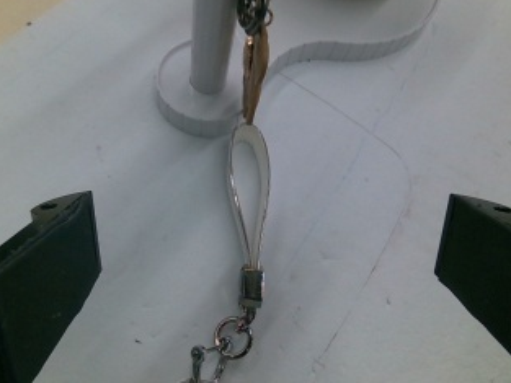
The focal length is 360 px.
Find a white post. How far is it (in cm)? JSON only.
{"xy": [211, 36], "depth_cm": 15.6}
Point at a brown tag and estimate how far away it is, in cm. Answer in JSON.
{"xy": [253, 64], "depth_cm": 15.6}
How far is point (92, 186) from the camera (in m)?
0.177
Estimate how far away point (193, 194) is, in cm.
18.2
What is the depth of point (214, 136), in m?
0.195
